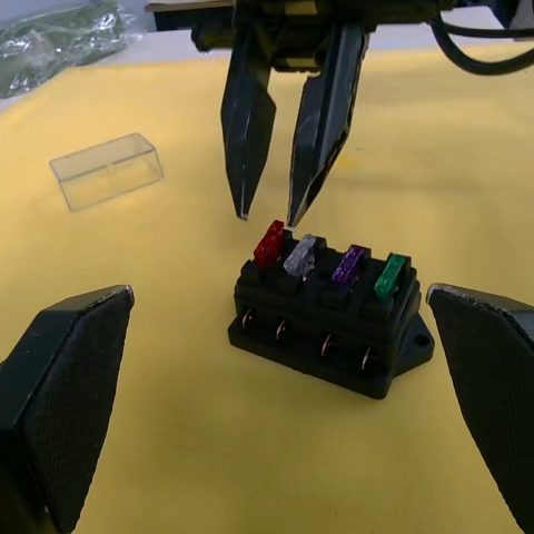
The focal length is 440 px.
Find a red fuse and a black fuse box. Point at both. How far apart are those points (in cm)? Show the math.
Red fuse: at (268, 249), depth ≈ 16.5 cm
Black fuse box: at (333, 333), depth ≈ 15.4 cm
Offset in the image plane ≈ 3.7 cm
Depth offset = 16.5 - 15.4 = 1.1 cm
Distance = √(offset in the image plane² + depth offset²) = √(3.7² + 1.1²) = 3.9 cm
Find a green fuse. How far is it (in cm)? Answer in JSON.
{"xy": [385, 286], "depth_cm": 14.7}
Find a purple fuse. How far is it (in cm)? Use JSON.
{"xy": [345, 273], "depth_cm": 15.5}
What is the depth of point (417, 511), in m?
0.119
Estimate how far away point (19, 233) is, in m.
0.270
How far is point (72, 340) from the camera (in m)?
0.072
